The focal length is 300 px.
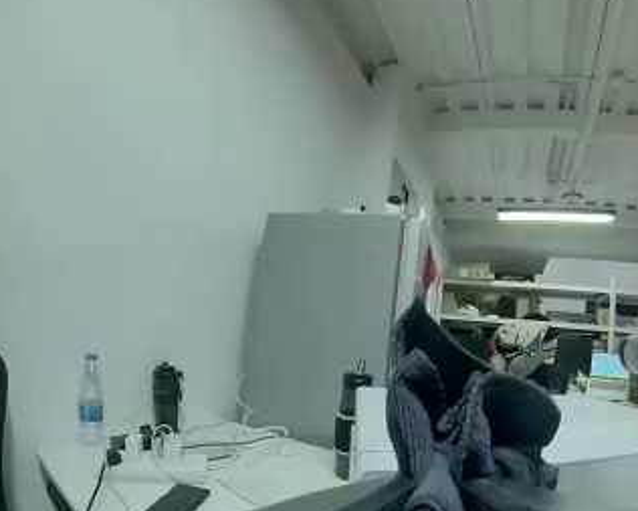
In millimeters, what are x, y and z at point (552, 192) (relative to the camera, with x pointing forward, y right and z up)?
(2799, 2489, 850)

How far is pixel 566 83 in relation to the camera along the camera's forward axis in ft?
5.201

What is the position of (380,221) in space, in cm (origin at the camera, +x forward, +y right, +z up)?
(98.5, 19.0, 11.3)

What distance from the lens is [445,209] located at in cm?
371.6

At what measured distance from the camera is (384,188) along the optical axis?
1740 millimetres

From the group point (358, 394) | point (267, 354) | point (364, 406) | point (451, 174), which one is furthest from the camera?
point (451, 174)

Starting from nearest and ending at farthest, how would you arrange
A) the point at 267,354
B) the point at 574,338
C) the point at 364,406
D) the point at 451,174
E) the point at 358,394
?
the point at 364,406 → the point at 358,394 → the point at 267,354 → the point at 574,338 → the point at 451,174

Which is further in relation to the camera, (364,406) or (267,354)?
(267,354)

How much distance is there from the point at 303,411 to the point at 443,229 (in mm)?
3483

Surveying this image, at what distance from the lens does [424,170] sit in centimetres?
233.3

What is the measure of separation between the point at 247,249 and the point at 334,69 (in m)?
1.132

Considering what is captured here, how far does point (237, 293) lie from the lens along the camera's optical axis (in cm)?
116.6

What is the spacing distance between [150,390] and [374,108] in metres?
1.896

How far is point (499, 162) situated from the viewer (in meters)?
2.686

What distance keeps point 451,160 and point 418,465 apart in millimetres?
3292

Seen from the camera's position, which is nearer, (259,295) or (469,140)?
(259,295)

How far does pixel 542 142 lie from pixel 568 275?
200.8 cm

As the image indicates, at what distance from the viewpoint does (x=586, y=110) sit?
167.2 centimetres

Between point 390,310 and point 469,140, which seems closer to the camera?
point 390,310

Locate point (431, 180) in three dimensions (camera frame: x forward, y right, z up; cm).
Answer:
(248.8, 89.6, 65.8)

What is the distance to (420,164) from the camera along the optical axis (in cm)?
225.4

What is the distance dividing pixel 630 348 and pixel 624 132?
2564 mm

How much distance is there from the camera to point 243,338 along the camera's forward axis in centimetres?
116.5
